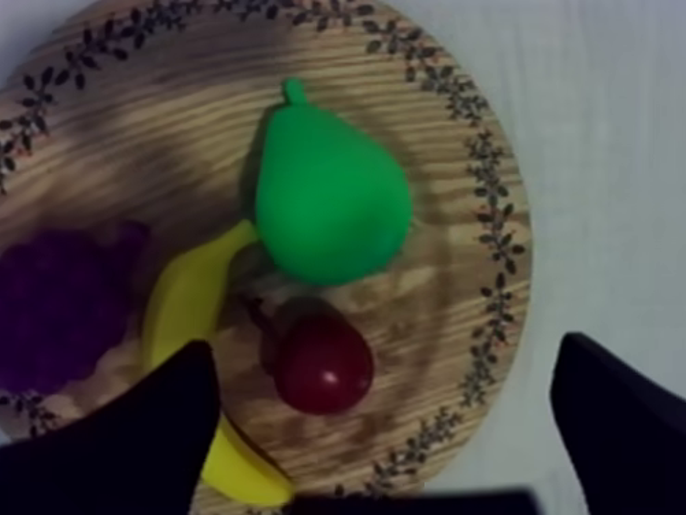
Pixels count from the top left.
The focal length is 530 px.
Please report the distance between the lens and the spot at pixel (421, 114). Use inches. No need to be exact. about 11 inches
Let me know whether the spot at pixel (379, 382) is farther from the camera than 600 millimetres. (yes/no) no
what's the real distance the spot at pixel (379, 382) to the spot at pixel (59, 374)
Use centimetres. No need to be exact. about 18 centimetres
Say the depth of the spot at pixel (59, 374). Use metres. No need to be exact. about 0.22 metres
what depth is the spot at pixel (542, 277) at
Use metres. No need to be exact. about 0.32 metres
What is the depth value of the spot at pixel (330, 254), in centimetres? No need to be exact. about 23 centimetres
